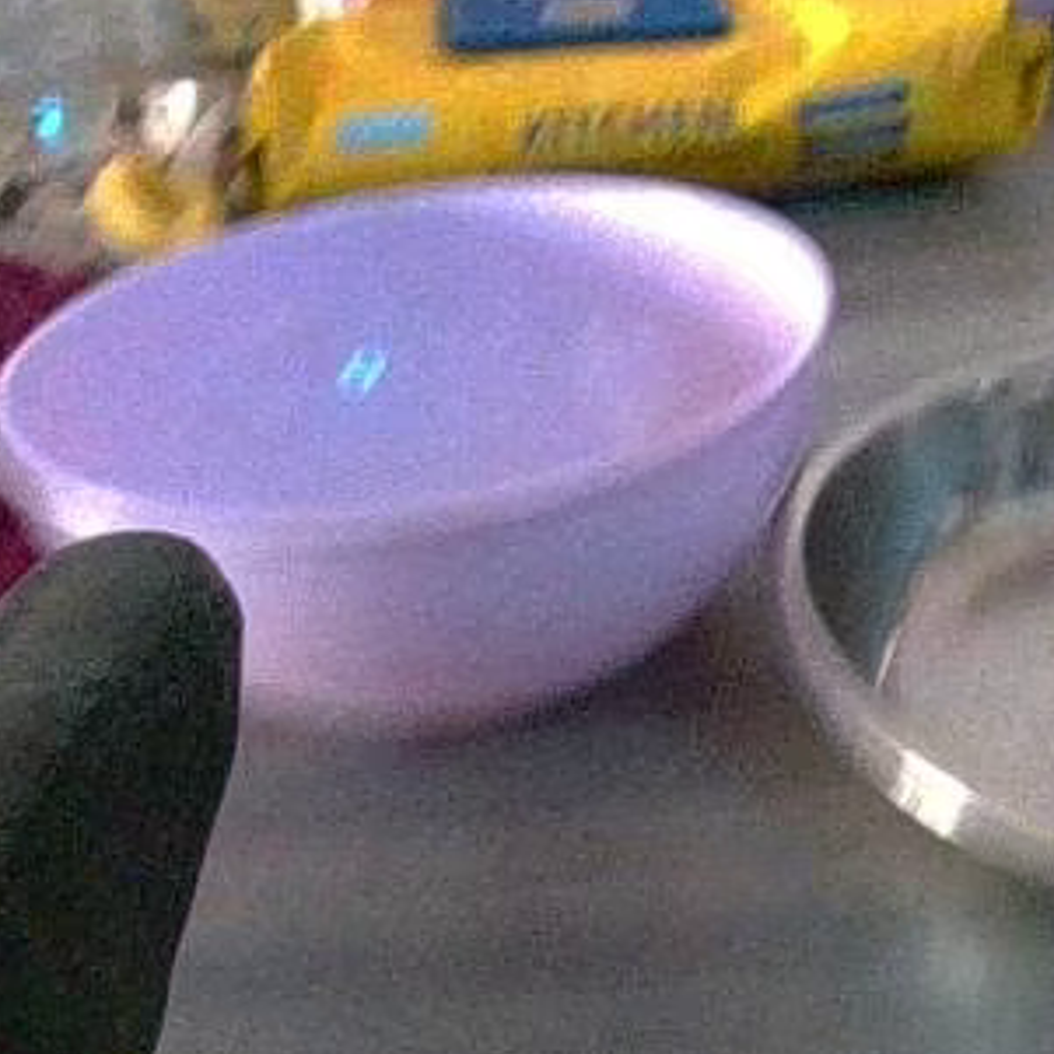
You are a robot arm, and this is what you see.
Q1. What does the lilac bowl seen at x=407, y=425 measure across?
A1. 11.8 centimeters

